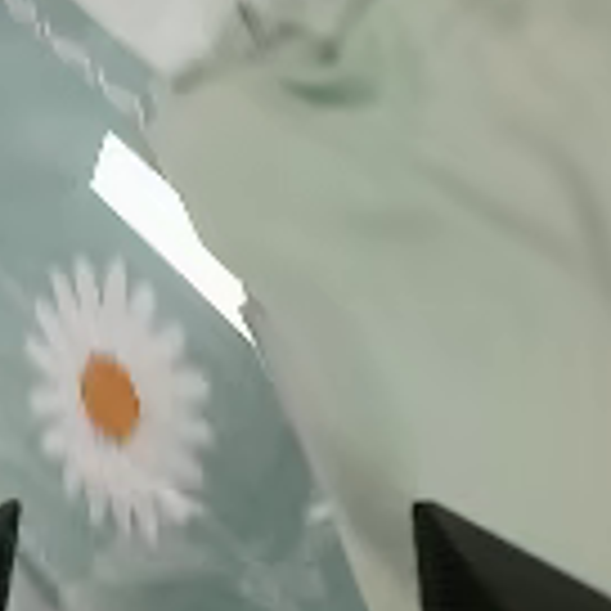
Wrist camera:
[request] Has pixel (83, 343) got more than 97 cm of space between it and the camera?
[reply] no
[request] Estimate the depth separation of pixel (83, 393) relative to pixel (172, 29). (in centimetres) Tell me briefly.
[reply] 8.8 cm, approximately.
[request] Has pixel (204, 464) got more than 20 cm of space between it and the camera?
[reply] yes
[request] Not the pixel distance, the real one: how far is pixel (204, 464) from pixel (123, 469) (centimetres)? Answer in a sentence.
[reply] The distance is about 5.6 cm.
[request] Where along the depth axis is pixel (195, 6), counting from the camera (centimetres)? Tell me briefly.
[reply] Approximately 35.8 cm.
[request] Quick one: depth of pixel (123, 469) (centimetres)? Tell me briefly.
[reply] Around 44.8 cm.
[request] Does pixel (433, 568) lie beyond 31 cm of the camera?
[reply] no
